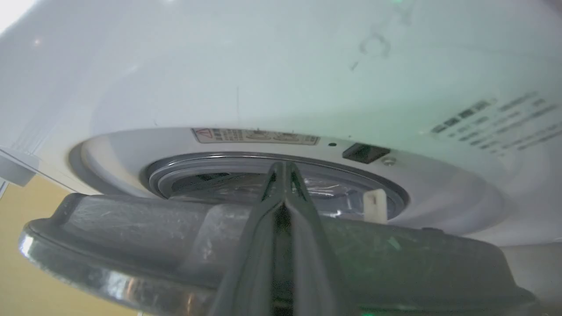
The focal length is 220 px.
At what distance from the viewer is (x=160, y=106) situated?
9.1 centimetres

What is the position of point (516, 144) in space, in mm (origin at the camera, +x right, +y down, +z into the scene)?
(98, -5, 86)

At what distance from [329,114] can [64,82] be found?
0.11m

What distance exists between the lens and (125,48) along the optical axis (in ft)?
0.22

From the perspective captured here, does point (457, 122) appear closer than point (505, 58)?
No

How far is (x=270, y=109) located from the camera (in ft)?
0.28

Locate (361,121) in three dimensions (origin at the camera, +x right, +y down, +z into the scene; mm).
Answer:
(31, -14, 84)

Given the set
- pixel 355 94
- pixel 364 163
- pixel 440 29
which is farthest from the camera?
pixel 364 163

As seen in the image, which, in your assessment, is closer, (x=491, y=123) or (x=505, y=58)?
(x=505, y=58)

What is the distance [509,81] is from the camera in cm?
6.2

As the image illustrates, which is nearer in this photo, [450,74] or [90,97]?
[450,74]

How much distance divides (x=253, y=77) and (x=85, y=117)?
0.318ft

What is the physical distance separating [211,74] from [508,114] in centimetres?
10.4

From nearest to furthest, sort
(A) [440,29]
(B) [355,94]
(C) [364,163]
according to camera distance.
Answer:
(A) [440,29], (B) [355,94], (C) [364,163]

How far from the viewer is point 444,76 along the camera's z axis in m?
0.06

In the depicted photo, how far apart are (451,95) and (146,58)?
0.330 ft

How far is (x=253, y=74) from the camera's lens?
71 mm

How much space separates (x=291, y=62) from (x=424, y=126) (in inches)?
2.28

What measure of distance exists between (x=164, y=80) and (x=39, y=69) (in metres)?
0.05

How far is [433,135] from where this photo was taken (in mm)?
86

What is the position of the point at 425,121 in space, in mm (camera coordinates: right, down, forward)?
(54, -13, 80)

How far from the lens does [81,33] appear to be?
6.5cm

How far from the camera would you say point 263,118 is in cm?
8.9
